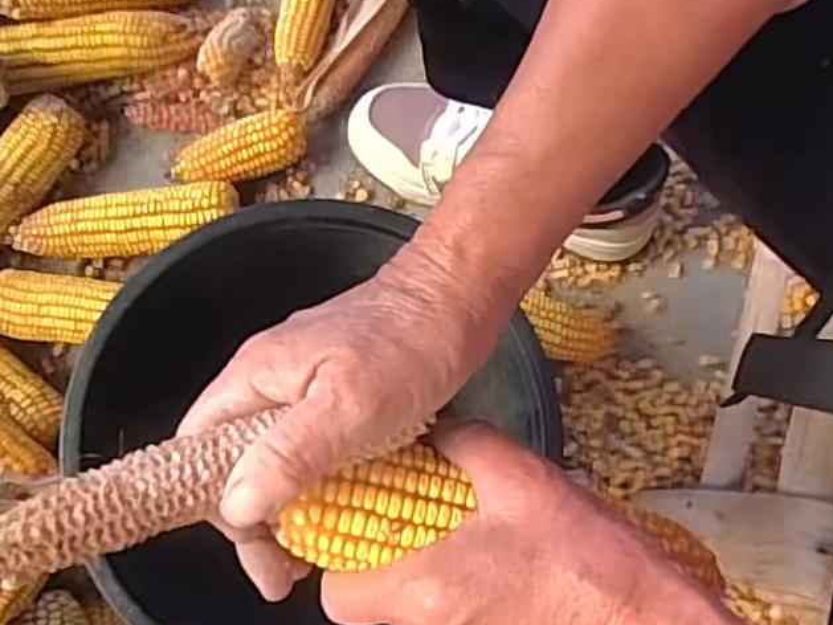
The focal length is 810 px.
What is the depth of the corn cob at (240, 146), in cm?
64.6
